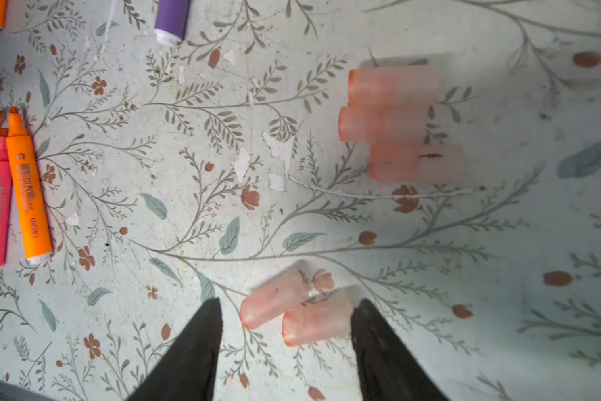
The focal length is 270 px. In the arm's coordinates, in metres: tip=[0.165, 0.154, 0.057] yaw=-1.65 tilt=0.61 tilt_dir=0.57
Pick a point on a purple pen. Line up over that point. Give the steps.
Purple pen: at (177, 22)
Spot straight below the gripper: (322, 265)
Offset right in the picture ≈ -0.082 m
Offset up in the picture ≈ 0.127 m
Picture right, in the arm's axes = (cos(yaw), sin(yaw)) = (cos(-1.65), sin(-1.65)) = (-0.079, -0.997)
Picture up, in the arm's axes = (-sin(yaw), cos(yaw)) = (0.997, -0.079)
Move = offset right × picture right + offset up × picture up = -0.082 × (-0.079, -0.997) + 0.127 × (0.997, -0.079) = (0.133, 0.072) m
Goal = tip + move = (0.165, 0.154) + (0.133, 0.072) = (0.298, 0.226) m
Distance to move = √(0.133² + 0.072²) = 0.151 m
Lined up before the move (within 0.02 m)? 0.151 ≥ 0.02, so no
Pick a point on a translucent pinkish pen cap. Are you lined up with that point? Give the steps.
Translucent pinkish pen cap: at (408, 163)
Spot straight below the gripper: (322, 265)
Offset right in the picture ≈ 0.040 m
Offset up in the picture ≈ 0.049 m
Picture right, in the arm's axes = (cos(yaw), sin(yaw)) = (cos(-1.65), sin(-1.65)) = (-0.079, -0.997)
Picture up, in the arm's axes = (-sin(yaw), cos(yaw)) = (0.997, -0.079)
Move = offset right × picture right + offset up × picture up = 0.040 × (-0.079, -0.997) + 0.049 × (0.997, -0.079) = (0.046, -0.044) m
Goal = tip + move = (0.165, 0.154) + (0.046, -0.044) = (0.211, 0.110) m
Distance to move = √(0.046² + (-0.044)²) = 0.064 m
Lined up (within 0.02 m)? 0.064 ≥ 0.02, so no
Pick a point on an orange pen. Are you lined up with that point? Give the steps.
Orange pen: at (29, 198)
Spot straight below the gripper: (322, 265)
Offset right in the picture ≈ -0.238 m
Offset up in the picture ≈ 0.023 m
Picture right, in the arm's axes = (cos(yaw), sin(yaw)) = (cos(-1.65), sin(-1.65)) = (-0.079, -0.997)
Picture up, in the arm's axes = (-sin(yaw), cos(yaw)) = (0.997, -0.079)
Move = offset right × picture right + offset up × picture up = -0.238 × (-0.079, -0.997) + 0.023 × (0.997, -0.079) = (0.042, 0.235) m
Goal = tip + move = (0.165, 0.154) + (0.042, 0.235) = (0.207, 0.389) m
Distance to move = √(0.042² + 0.235²) = 0.239 m
Lined up (within 0.02 m)? 0.239 ≥ 0.02, so no
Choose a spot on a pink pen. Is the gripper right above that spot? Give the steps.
Pink pen: at (0, 175)
Spot straight below the gripper: (322, 265)
Offset right in the picture ≈ -0.282 m
Offset up in the picture ≈ 0.040 m
Picture right, in the arm's axes = (cos(yaw), sin(yaw)) = (cos(-1.65), sin(-1.65)) = (-0.079, -0.997)
Picture up, in the arm's axes = (-sin(yaw), cos(yaw)) = (0.997, -0.079)
Move = offset right × picture right + offset up × picture up = -0.282 × (-0.079, -0.997) + 0.040 × (0.997, -0.079) = (0.062, 0.278) m
Goal = tip + move = (0.165, 0.154) + (0.062, 0.278) = (0.227, 0.432) m
Distance to move = √(0.062² + 0.278²) = 0.285 m
Lined up (within 0.02 m)? 0.285 ≥ 0.02, so no
